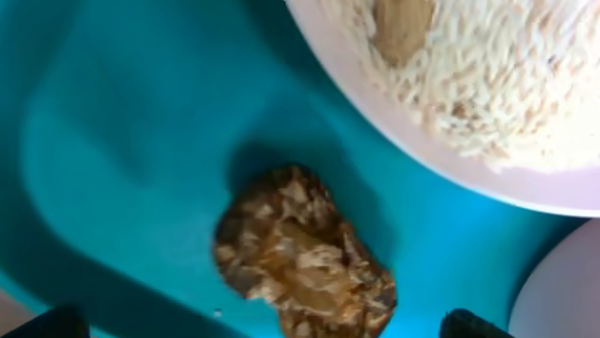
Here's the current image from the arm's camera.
Q1. Measure the food scrap near (304, 260) to the large plate near (579, 167), straight line.
A) 13.7 centimetres
B) 38.6 centimetres
C) 23.0 centimetres
D) 8.1 centimetres
A1. D)

Q2. Checking: how far is the surface at (484, 197) from the teal tray near (96, 135)?
A) 11.4 centimetres
B) 37.3 centimetres
C) 17.0 centimetres
D) 25.1 centimetres
A2. A)

Q3. Tell me the distance between the camera and the large plate near (579, 167).
A) 12.5 centimetres
B) 24.0 centimetres
C) 6.5 centimetres
A3. A)

Q4. Pick the farther one: the surface at (446, 292) or the surface at (495, 80).
A) the surface at (446, 292)
B) the surface at (495, 80)
A4. A)

